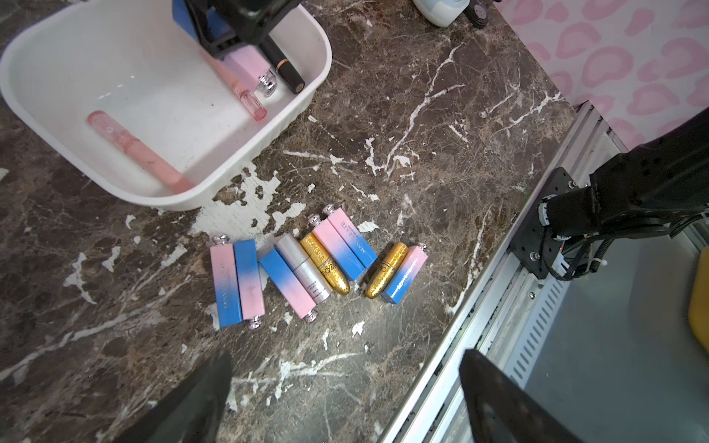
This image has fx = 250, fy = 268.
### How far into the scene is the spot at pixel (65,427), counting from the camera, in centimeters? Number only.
19.3

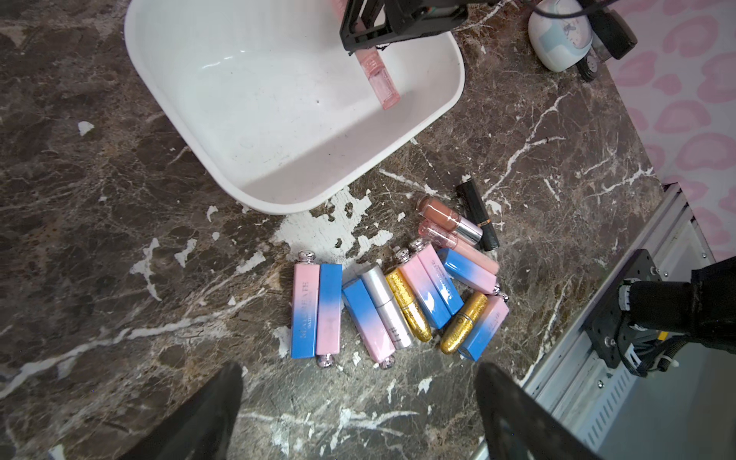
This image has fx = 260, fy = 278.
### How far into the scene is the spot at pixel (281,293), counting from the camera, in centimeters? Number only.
22.2

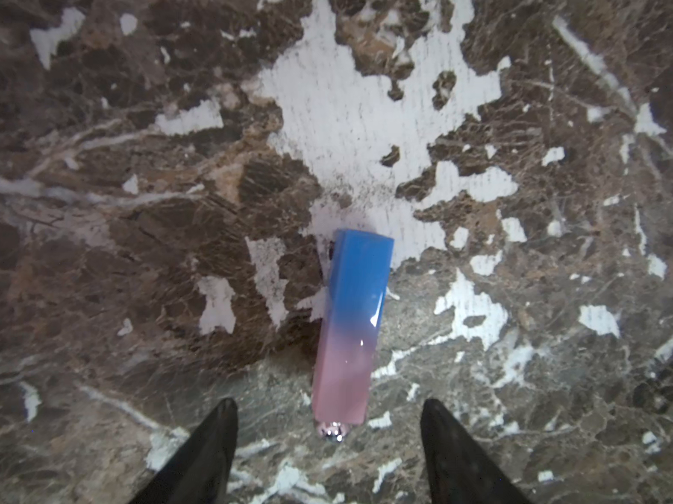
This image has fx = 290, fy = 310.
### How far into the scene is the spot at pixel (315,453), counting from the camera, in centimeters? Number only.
13.3

